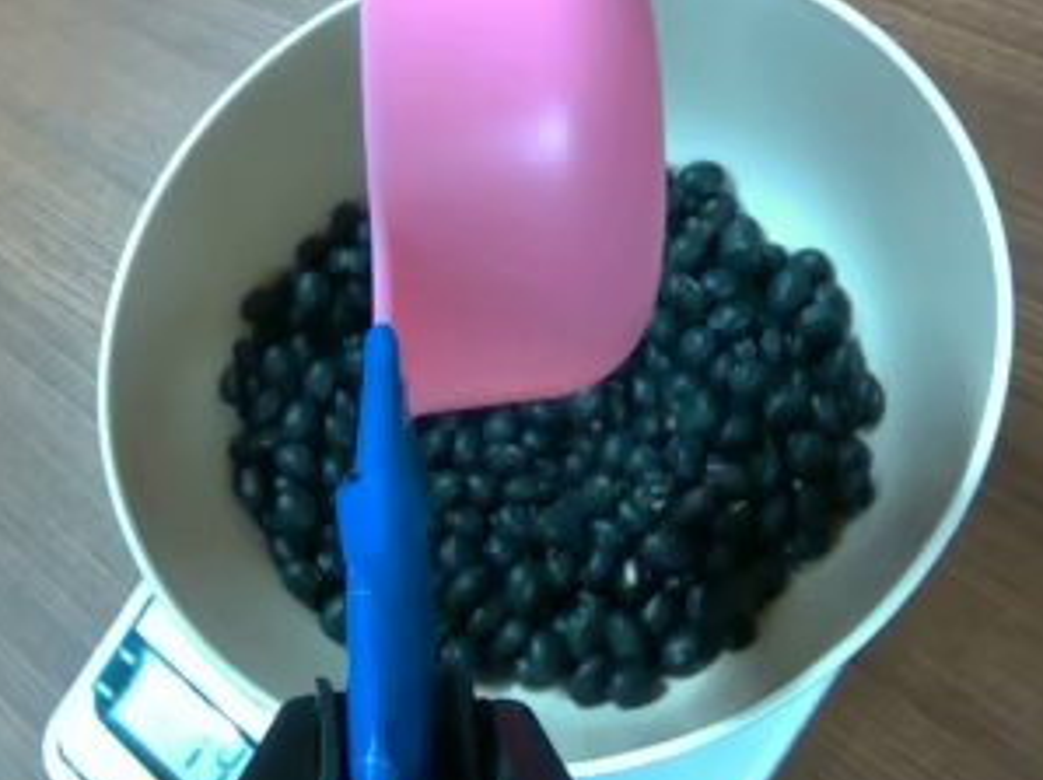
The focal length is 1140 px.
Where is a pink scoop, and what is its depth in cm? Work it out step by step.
Pixel: (516, 138)
Endpoints: (369, 139), (663, 125)
Apparent size = √((663 − 369)² + (139 − 125)²) = 294 px
Real size ≈ 3.3 cm
Distance from the camera = focal length × real size ÷ apparent size = 1140 × 3.3 ÷ 294 = 12.8 cm
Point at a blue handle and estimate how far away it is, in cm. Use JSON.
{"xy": [383, 494], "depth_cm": 9.0}
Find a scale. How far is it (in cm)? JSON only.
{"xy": [152, 729], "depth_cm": 28.6}
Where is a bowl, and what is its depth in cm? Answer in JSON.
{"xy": [803, 103], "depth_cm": 23.0}
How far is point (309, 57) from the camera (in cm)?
25.1
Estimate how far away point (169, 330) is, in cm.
24.5
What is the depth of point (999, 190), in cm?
29.1
